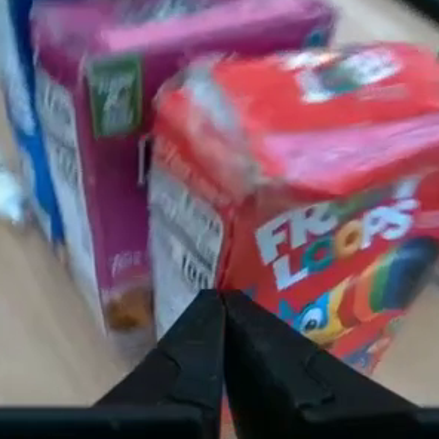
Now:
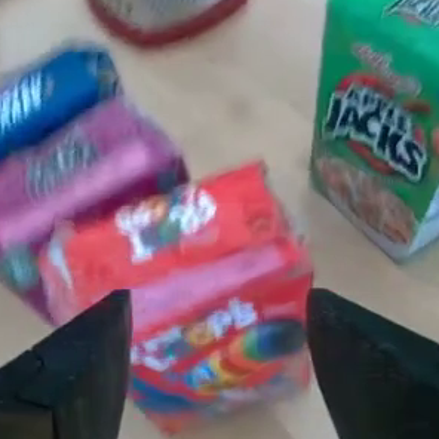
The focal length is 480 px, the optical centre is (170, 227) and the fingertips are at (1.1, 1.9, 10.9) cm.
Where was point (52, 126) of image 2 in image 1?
out of view
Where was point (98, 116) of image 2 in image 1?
out of view
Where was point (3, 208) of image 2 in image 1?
[106, 21]
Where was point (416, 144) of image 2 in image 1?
out of view
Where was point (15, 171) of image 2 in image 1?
[104, 5]
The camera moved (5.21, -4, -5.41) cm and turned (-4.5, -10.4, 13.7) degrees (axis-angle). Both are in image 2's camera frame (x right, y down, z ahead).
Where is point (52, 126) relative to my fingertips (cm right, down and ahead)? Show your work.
Match in image 1: out of view, so can't triangulate
Estimated depth ≈ 17.9 cm
Right of the camera = (x - centre x) · depth / focal length = (52 - 170) · 17.9 / 480 = -4.4 cm
Down from the camera = (y - centre y) · depth / focal length = (126 - 227) · 17.9 / 480 = -3.8 cm
Offset = (right, down, depth) - fingertips = (-4.4, -3.8, 17.9) - (1.1, 1.9, 10.9) = (-5.5, -5.7, 7.0) cm
Would the fingertips close on that exact spot? no
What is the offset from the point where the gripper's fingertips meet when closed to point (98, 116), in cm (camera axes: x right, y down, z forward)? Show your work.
Match in image 1: out of view, so can't triangulate
Estimated depth ≈ 17.8 cm
Right of the camera = (x - centre x) · depth / focal length = (98 - 170) · 17.8 / 480 = -2.7 cm
Down from the camera = (y - centre y) · depth / focal length = (116 - 227) · 17.8 / 480 = -4.1 cm
Offset = (right, down, depth) - fingertips = (-2.7, -4.1, 17.8) - (1.1, 1.9, 10.9) = (-3.8, -6.0, 6.9) cm
Would the fingertips close on that exact spot? no
